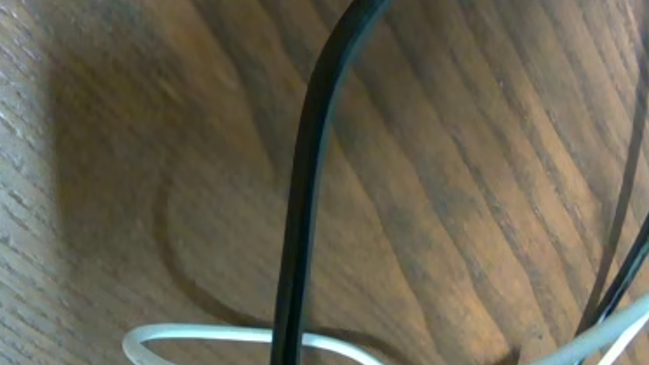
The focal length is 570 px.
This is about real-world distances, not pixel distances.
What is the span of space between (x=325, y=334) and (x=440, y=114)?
0.214 feet

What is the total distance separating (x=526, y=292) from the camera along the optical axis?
0.18 meters

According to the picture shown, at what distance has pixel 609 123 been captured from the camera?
178 mm

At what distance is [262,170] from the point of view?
0.433ft

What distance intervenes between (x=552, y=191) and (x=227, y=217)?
10.0 centimetres

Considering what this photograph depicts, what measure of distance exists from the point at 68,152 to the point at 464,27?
0.325ft

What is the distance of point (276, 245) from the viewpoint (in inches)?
5.46

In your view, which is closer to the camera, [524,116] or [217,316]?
[217,316]

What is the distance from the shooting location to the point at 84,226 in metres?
0.12

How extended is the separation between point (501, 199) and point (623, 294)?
0.07 metres

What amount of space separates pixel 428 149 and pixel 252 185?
0.160ft

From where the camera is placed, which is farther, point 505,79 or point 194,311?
point 505,79

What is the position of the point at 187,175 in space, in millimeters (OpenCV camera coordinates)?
(-31, -1, 124)

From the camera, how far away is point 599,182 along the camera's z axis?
182mm

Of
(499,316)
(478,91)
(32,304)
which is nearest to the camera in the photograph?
(32,304)

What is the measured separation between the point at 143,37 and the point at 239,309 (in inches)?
2.66

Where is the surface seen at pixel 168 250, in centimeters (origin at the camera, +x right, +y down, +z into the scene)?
(-3.6, 1.6, 12.7)

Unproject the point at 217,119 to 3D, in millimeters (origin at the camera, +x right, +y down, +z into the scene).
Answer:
(-24, -14, 124)

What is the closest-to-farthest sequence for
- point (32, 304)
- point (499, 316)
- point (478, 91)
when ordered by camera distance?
point (32, 304) → point (478, 91) → point (499, 316)

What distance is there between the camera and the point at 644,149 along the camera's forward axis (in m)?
0.19

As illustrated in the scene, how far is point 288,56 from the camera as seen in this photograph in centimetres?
12.8

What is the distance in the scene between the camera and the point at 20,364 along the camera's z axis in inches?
4.66
